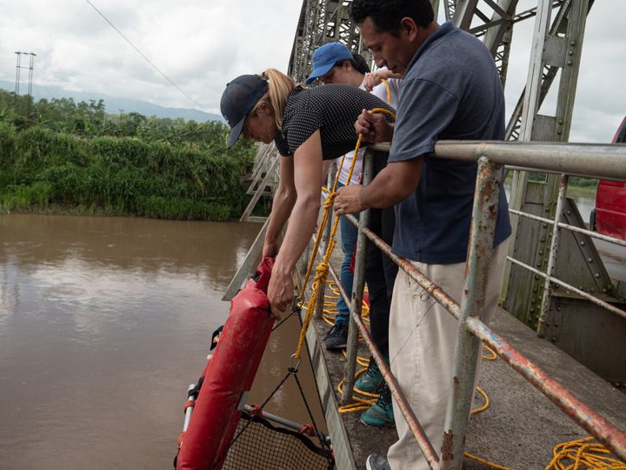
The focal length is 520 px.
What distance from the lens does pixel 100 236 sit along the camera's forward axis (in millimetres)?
11353

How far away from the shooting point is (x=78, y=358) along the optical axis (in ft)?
17.5

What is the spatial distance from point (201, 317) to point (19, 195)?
30.8 feet

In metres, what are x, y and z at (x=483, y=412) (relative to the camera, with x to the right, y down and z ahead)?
(0.78, 0.81, 2.40)

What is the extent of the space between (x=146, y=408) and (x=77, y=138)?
12.8 meters

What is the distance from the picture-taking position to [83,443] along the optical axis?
4009 mm

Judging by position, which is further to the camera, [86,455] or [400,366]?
[86,455]

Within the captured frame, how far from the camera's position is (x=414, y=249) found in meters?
1.65

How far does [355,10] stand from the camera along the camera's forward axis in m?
1.79

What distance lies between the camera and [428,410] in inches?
62.5

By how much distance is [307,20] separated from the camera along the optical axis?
1995cm

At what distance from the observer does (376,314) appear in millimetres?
2483

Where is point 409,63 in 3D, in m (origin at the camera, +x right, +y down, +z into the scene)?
(0.33, -0.59, 1.79)

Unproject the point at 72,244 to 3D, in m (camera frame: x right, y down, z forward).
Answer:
(-4.81, 0.18, 10.35)

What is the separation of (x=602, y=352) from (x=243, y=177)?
12321 mm

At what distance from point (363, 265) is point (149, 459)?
2.67 m

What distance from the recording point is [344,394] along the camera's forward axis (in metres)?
2.35

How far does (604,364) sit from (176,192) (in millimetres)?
12284

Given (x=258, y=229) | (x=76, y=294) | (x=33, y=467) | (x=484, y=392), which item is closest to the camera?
(x=484, y=392)

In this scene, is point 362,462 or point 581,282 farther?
point 581,282

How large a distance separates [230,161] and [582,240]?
12.4 metres

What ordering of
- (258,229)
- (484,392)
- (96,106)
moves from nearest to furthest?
(484,392) < (258,229) < (96,106)

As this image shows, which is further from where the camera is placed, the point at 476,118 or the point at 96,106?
the point at 96,106
